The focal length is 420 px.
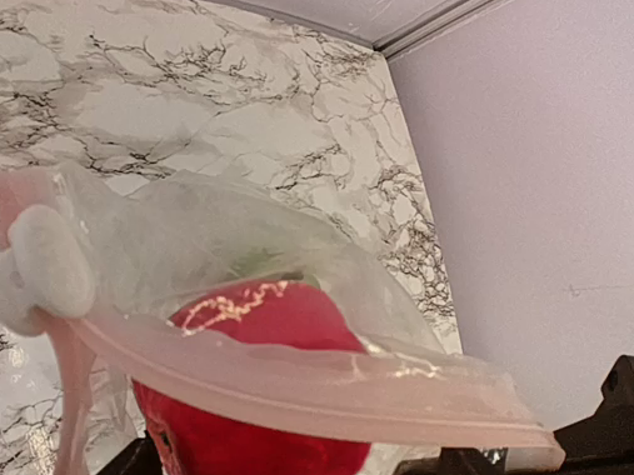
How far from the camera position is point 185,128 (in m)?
0.358

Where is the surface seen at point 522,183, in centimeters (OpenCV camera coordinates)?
(29.3, -7.7, 55.2)

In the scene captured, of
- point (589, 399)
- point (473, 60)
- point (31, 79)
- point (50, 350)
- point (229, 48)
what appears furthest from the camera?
point (473, 60)

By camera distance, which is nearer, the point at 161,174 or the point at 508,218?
the point at 161,174

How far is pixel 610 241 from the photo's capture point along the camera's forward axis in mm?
468

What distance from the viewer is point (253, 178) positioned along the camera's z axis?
0.398 m

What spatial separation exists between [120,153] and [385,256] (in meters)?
0.330

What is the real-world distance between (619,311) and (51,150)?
2.159 ft

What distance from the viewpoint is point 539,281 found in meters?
0.545

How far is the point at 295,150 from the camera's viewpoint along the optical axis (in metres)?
0.447

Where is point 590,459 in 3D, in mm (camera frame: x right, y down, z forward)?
(75, 59, 87)

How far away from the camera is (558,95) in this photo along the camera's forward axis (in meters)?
0.498

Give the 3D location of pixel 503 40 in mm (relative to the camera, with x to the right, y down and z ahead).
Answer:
(279, -290, 540)

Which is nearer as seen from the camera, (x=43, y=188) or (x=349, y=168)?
(x=43, y=188)

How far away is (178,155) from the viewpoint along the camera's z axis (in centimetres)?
34.7

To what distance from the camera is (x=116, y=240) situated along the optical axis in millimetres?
291

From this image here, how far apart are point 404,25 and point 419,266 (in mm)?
380

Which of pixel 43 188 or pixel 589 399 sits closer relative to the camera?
pixel 43 188

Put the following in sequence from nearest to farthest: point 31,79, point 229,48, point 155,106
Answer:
point 31,79, point 155,106, point 229,48

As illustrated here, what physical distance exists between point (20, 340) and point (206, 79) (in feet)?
0.951

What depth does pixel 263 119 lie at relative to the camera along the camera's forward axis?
42.6 centimetres

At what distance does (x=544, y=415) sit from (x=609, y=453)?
0.569 meters

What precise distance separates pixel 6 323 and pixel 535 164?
620 mm
